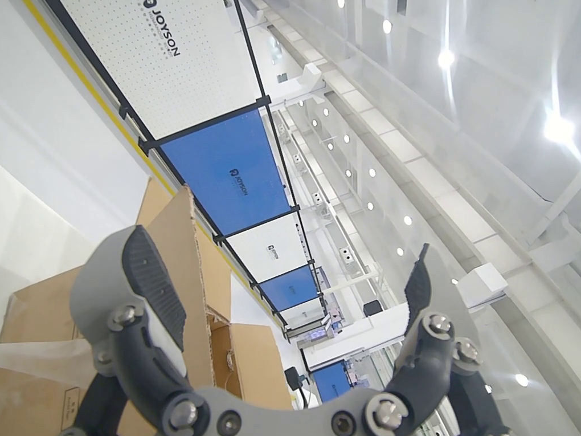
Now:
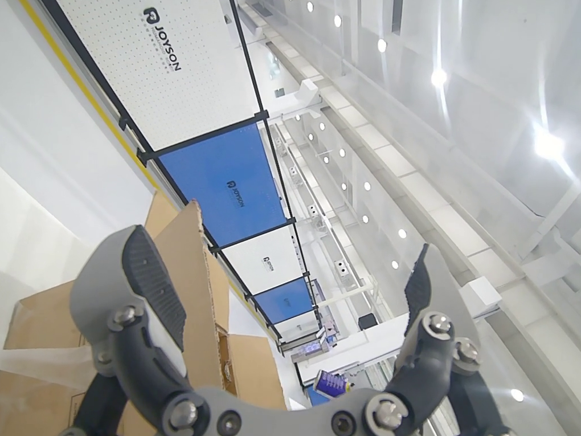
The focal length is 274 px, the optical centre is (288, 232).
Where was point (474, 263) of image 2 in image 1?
[480, 249]
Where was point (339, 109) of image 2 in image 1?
[343, 94]
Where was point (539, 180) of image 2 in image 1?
[548, 165]
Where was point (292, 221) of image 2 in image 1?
[296, 209]
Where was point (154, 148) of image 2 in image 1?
[156, 137]
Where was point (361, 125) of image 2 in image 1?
[366, 109]
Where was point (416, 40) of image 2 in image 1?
[423, 21]
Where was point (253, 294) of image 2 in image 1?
[259, 282]
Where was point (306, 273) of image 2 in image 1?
[310, 261]
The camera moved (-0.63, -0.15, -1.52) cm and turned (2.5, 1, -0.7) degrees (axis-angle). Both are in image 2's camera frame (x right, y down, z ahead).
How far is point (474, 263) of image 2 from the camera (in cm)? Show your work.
Same point in image 1: (480, 249)
Lens distortion: small
Corrected for the turn = (480, 249) rotated by (-2.5, -1, 0.7) degrees = (473, 263)
Disparity in x = 473 - 474 = -1 px, too small to triangulate
Depth by eye: about 525.4 cm
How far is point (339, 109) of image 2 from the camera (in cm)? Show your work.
Same point in image 1: (343, 94)
Lens distortion: small
Corrected for the turn = (343, 94) rotated by (-2.5, -1, 0.7) degrees = (339, 110)
Disparity in y = 110 - 109 = 1 px, too small to triangulate
Depth by eye: about 749.5 cm
